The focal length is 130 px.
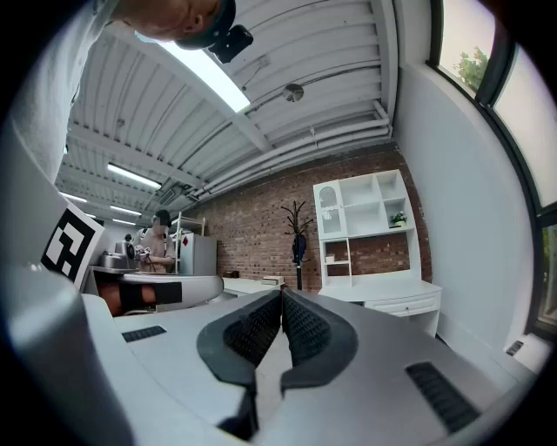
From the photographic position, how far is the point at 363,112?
1399 millimetres

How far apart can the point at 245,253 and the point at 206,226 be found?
1.470m

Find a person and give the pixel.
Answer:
(158, 241)

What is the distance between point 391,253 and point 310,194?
1.347m

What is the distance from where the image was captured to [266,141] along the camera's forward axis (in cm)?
194.7

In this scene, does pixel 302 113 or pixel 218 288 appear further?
pixel 302 113

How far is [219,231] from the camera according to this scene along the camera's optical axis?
268.6 centimetres

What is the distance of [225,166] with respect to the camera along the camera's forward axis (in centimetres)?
249.6

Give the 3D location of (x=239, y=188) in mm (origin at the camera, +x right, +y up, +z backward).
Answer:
(-887, 754, -2635)

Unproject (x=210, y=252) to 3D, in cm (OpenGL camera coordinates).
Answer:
(-143.3, -55.1, -240.5)

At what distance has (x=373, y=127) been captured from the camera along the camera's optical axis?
1.309 metres

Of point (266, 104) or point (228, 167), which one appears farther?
point (228, 167)

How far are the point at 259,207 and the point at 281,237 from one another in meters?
0.693

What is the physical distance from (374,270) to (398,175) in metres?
1.145

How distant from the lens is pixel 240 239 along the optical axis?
237.1 cm

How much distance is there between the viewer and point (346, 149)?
1.747 m

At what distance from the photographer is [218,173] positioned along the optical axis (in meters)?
2.660

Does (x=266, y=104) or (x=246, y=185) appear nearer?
(x=266, y=104)
